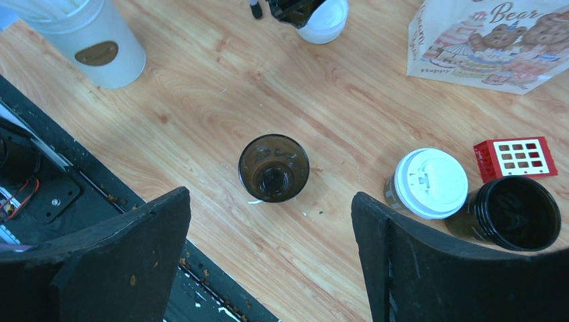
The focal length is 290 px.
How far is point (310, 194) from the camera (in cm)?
44.6
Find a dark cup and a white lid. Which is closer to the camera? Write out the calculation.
Dark cup: pixel (273, 167), depth ≈ 44.8 cm
White lid: pixel (431, 180), depth ≈ 35.4 cm
Depths: 35.4 < 44.8
Closer: white lid
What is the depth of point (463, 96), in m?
0.50
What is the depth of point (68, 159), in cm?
45.6
